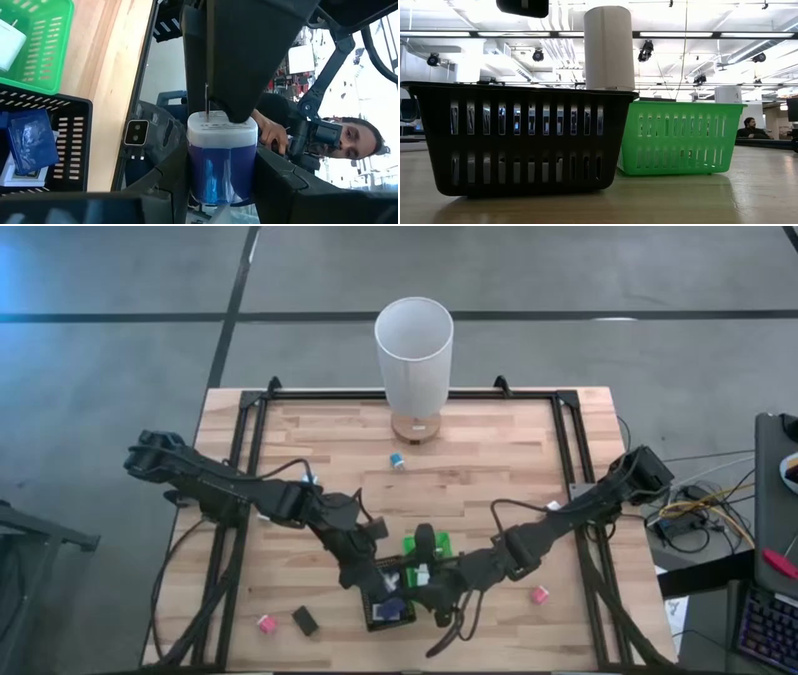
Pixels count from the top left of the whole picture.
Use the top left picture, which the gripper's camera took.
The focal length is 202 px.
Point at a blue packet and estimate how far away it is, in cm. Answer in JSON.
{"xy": [31, 140], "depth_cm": 20.1}
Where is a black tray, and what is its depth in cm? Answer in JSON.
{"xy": [68, 118], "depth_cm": 24.2}
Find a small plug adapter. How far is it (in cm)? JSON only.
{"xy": [222, 155], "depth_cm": 7.9}
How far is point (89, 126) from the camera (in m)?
0.235
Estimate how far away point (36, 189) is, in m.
0.214
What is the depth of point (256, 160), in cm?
8.6
